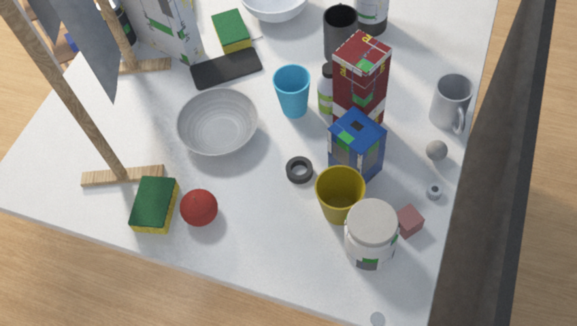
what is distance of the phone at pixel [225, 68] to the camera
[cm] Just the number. 114.8
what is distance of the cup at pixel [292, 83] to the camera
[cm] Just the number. 106.2
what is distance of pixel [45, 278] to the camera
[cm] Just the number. 195.0
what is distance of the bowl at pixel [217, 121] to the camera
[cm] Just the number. 108.0
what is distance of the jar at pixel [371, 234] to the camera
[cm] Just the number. 81.4
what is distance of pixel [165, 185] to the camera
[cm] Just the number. 97.6
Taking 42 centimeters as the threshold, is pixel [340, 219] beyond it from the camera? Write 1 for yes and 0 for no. 1
